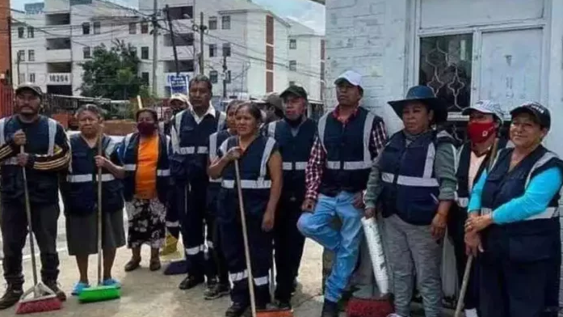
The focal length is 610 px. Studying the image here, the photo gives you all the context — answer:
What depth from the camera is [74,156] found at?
5.31 metres

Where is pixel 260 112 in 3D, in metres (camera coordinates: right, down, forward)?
(-0.17, -0.37, 4.94)

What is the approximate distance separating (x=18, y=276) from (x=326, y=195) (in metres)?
2.76

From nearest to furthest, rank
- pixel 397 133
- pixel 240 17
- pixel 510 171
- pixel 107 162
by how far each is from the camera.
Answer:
pixel 510 171
pixel 397 133
pixel 107 162
pixel 240 17

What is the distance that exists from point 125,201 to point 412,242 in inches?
126

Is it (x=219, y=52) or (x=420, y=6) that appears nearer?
(x=420, y=6)

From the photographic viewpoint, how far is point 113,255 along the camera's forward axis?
221 inches

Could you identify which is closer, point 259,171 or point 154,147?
point 259,171

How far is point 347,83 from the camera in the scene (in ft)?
15.1

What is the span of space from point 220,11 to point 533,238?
54544mm

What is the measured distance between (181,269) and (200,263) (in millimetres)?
677

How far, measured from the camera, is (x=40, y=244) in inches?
203

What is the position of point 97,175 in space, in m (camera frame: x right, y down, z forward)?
(-1.64, 0.16, 5.45)

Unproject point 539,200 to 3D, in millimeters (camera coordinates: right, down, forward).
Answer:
(1381, 223, 3280)

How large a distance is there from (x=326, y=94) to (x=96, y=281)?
2.83 m

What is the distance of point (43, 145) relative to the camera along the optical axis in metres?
5.04

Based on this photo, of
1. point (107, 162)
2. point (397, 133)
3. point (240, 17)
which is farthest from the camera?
point (240, 17)

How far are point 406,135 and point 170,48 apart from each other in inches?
2211

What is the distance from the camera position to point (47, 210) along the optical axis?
16.8 feet

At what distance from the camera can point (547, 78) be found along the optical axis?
4.15m

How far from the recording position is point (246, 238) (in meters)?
4.58

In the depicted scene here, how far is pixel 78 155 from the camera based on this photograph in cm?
533
